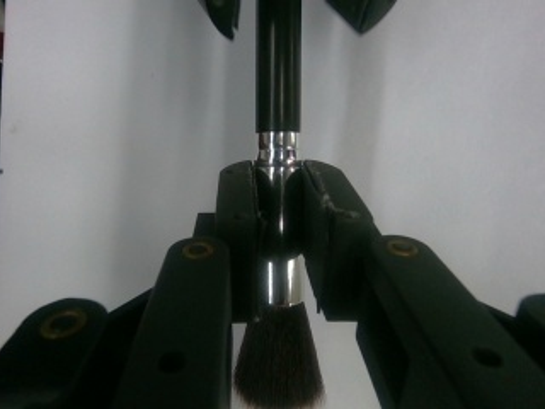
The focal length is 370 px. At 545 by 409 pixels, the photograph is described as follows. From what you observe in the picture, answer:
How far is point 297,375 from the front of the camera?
0.087 m

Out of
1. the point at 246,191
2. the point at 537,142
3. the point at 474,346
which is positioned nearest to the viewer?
the point at 474,346

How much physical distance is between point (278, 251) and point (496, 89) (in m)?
0.118

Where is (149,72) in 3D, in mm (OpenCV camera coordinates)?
(-53, -56, 154)

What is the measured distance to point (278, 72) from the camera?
0.272 ft

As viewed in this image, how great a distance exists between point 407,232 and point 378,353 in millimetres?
93

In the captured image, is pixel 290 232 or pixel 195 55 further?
pixel 195 55

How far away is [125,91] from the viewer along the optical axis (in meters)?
0.155

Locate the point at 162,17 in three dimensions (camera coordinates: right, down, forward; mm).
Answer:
(-46, -79, 153)

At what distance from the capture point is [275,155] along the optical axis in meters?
0.085

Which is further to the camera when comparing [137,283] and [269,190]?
[137,283]

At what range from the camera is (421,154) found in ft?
0.497

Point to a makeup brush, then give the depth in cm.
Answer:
(280,103), 8.3 cm

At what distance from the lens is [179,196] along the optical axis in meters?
0.156

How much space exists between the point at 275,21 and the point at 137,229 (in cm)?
10.8

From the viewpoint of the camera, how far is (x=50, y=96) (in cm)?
15.6

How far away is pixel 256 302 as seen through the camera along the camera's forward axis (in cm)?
7.8

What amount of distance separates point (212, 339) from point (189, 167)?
4.44 inches
